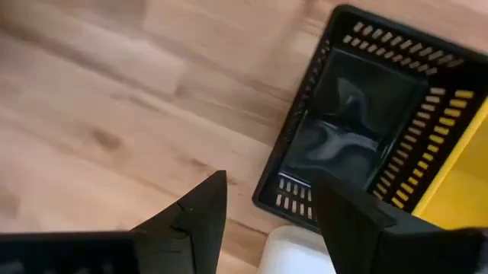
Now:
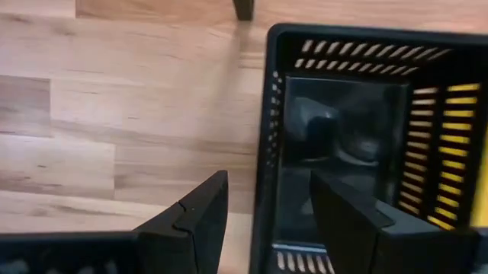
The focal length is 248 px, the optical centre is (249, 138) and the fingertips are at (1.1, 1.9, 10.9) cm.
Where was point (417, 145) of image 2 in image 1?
[414, 131]
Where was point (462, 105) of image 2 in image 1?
[456, 107]
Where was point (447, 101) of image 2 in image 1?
[450, 101]
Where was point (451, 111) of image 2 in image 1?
[449, 109]
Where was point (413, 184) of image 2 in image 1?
[399, 159]
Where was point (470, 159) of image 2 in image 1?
[443, 146]
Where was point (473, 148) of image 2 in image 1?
[448, 139]
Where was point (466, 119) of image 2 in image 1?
[454, 118]
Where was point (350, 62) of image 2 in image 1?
[386, 50]
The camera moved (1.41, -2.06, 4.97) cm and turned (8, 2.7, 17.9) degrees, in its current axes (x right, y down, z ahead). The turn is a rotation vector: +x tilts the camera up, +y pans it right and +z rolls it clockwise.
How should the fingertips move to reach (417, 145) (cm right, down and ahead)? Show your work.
In image 1: (414, 131)
Lens distortion: small
With the camera's turn undone = (414, 131) rotated by (-8, -2.7, -17.9) degrees = (392, 118)
Disparity in y = 118 − 145 = -27 px
Pixels from centre = 118 − 138 = -20 px
Depth = (focal length × move down − pixels from centre × move ahead) / disparity = (248 × (-2.06) − (-20) × 4.97) / (-27) = (-510.88 − (-99.4)) / (-27) = -411.48 / (-27) = 15.2 cm
Right of the camera = (x − centre x) × depth / focal length = (417 − 249) × 15.2 / 248 = 10.3 cm
Down from the camera = (y − centre y) × depth / focal length = (145 − 138) × 15.2 / 248 = 0.4 cm
From the fingertips = (right, down, depth) − fingertips = (10.3, 0.4, 15.2) − (1.1, 1.9, 10.9) = (9.2, -1.5, 4.3) cm
If I closed now, would that point be between the fingertips? no
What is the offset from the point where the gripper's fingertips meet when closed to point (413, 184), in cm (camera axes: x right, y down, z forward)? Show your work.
In image 1: (399, 159)
Lens distortion: small
With the camera's turn undone = (399, 159) rotated by (-8, -2.7, -17.9) degrees = (389, 148)
Disparity in y = 148 − 184 = -36 px
Pixels from centre = 148 − 138 = 10 px
Depth = (focal length × move down − pixels from centre × move ahead) / disparity = (248 × (-2.06) − 10 × 4.97) / (-36) = (-510.88 − 49.7) / (-36) = -560.58 / (-36) = 15.6 cm
Right of the camera = (x − centre x) × depth / focal length = (413 − 249) × 15.6 / 248 = 10.3 cm
Down from the camera = (y − centre y) × depth / focal length = (184 − 138) × 15.6 / 248 = 2.9 cm
From the fingertips = (right, down, depth) − fingertips = (10.3, 2.9, 15.6) − (1.1, 1.9, 10.9) = (9.2, 1.0, 4.7) cm
If I closed now, would that point be between the fingertips? no
